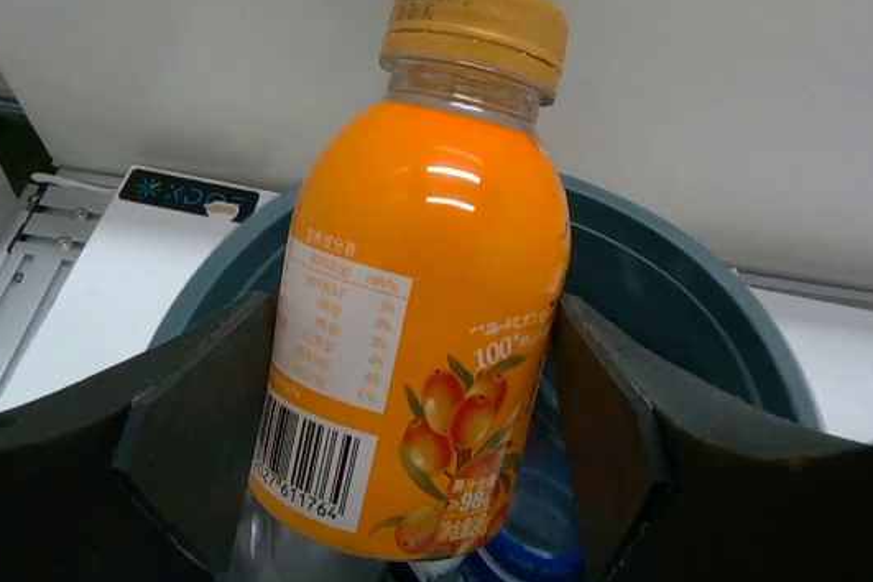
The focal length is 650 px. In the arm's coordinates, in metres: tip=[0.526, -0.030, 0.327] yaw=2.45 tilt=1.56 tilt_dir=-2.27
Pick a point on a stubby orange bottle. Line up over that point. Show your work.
Stubby orange bottle: pixel (426, 263)
Going straight down, the gripper lands at: (411, 308)
Gap right in the image ≈ -0.001 m
Gap up in the image ≈ -0.013 m, after correcting for the viewing angle (in raw pixels, the point is above the landing spot)
Image right, in the arm's axes = (cos(yaw), sin(yaw)) = (cos(2.45), sin(2.45)) = (-0.770, 0.638)
Image up, in the arm's axes = (-sin(yaw), cos(yaw)) = (-0.638, -0.770)
Move = gap right · image right + gap up · image up = -0.001 · (-0.770, 0.638) + (-0.013) · (-0.638, -0.770) = (0.009, 0.009) m
Goal = tip + move = (0.526, -0.030) + (0.009, 0.009) = (0.535, -0.021) m
Distance to move = √(0.009² + 0.009²) = 0.013 m
Already lined up (within 0.02 m)? 0.013 < 0.02, so yes
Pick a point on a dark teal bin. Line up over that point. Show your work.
Dark teal bin: pixel (653, 280)
Going straight down, the gripper lands at: (411, 308)
Gap right in the image ≈ 0.108 m
Gap up in the image ≈ 0.071 m
Image right, in the arm's axes = (cos(yaw), sin(yaw)) = (cos(2.45), sin(2.45)) = (-0.770, 0.638)
Image up, in the arm's axes = (-sin(yaw), cos(yaw)) = (-0.638, -0.770)
Move = gap right · image right + gap up · image up = 0.108 · (-0.770, 0.638) + 0.071 · (-0.638, -0.770) = (-0.128, 0.014) m
Goal = tip + move = (0.526, -0.030) + (-0.128, 0.014) = (0.398, -0.016) m
Distance to move = √((-0.128)² + 0.014²) = 0.129 m
Already lined up (within 0.02 m)? 0.129 ≥ 0.02, so no
